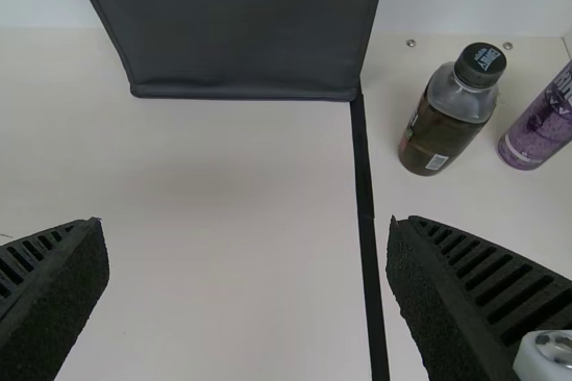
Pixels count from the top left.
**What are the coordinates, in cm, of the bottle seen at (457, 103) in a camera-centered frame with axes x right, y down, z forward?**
(17.0, -9.3, 38.3)

